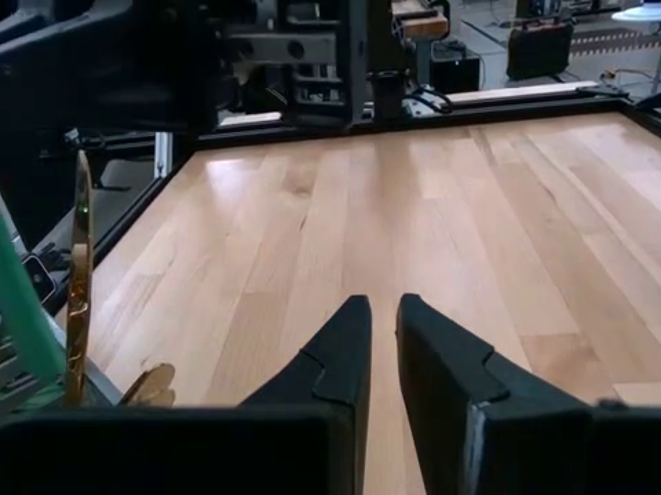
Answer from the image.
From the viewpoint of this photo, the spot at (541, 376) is 303 millimeters away.
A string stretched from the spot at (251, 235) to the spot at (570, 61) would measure 4261 millimeters.
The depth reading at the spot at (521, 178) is 552 millimeters.
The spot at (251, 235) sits 516 millimeters from the camera.
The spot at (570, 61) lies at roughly 3811 millimeters from the camera.
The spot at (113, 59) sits 146 millimeters from the camera.
